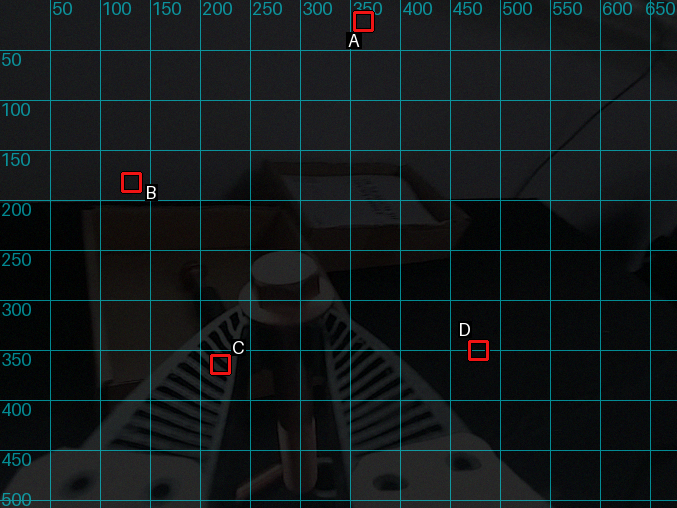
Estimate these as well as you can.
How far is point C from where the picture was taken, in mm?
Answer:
about 105 mm
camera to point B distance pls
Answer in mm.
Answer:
about 504 mm
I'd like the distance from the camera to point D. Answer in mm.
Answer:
about 482 mm
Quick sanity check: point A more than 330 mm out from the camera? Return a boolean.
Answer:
true
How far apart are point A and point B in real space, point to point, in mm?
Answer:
about 291 mm
